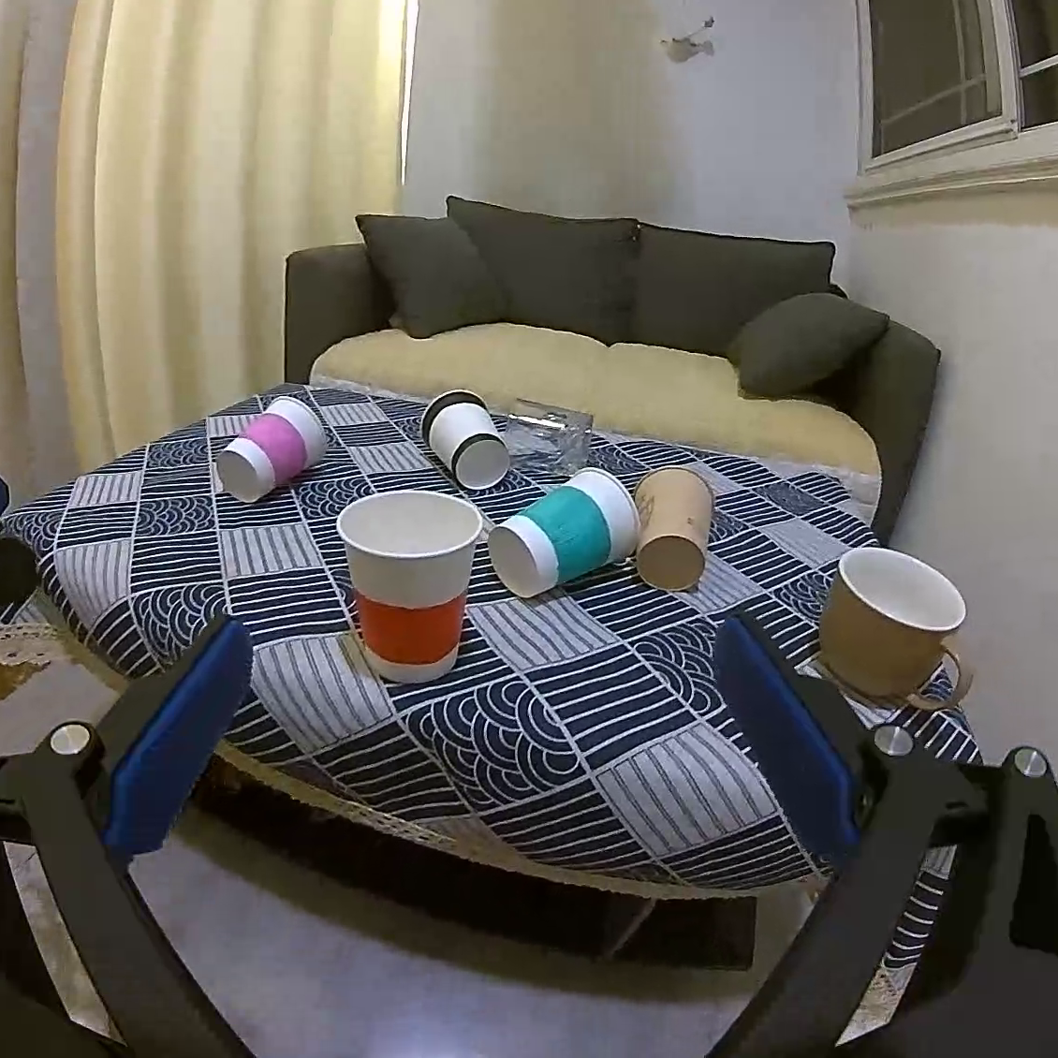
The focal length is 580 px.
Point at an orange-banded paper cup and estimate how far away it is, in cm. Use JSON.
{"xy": [399, 557], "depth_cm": 26.2}
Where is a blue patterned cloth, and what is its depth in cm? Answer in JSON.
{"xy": [580, 734], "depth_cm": 27.0}
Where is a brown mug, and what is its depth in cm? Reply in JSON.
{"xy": [888, 641], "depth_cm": 26.1}
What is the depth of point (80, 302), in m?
0.81
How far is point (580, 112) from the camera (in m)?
1.43
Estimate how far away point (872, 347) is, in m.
0.90
